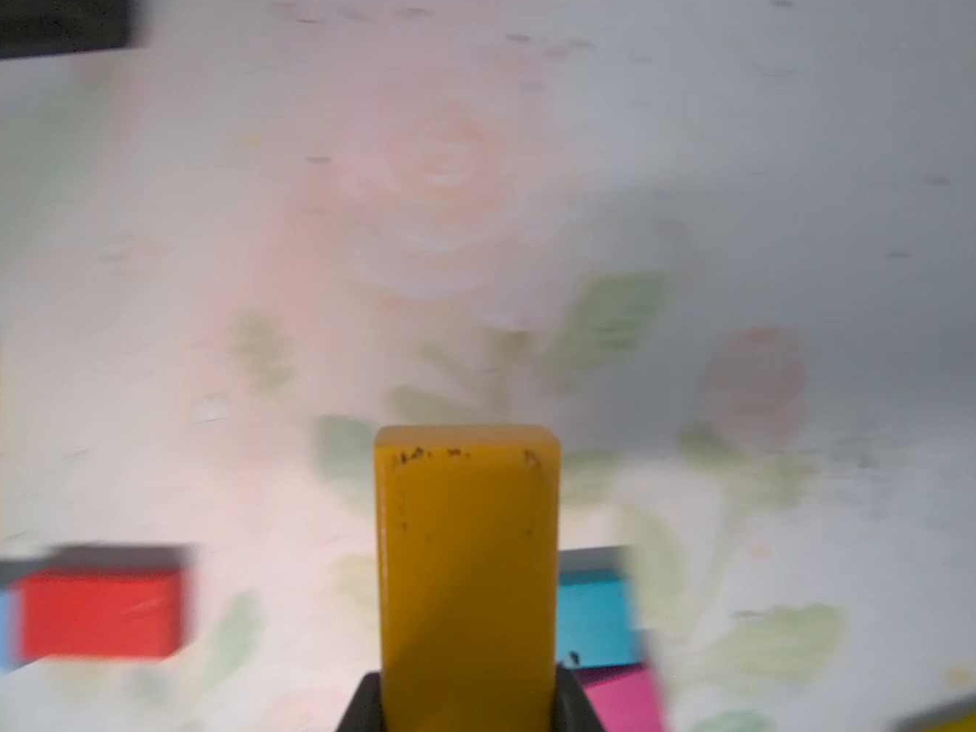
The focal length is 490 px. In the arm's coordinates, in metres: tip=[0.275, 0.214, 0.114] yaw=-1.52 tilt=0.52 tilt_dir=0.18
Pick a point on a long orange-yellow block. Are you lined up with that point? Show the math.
Long orange-yellow block: at (468, 562)
Going straight down, the gripper lands at: (454, 685)
Gap right in the picture ≈ 0.003 m
Gap up in the picture ≈ 0.027 m
Picture right, in the arm's axes = (cos(yaw), sin(yaw)) = (cos(-1.52), sin(-1.52)) = (0.051, -0.999)
Picture up, in the arm's axes = (-sin(yaw), cos(yaw)) = (0.999, 0.051)
Move = gap right · picture right + gap up · picture up = 0.003 · (0.051, -0.999) + 0.027 · (0.999, 0.051) = (0.027, -0.002) m
Goal = tip + move = (0.275, 0.214) + (0.027, -0.002) = (0.302, 0.212) m
Length of the move = √(0.027² + (-0.002)²) = 0.027 m
Lined up (within 0.02 m)? 0.027 ≥ 0.02, so no
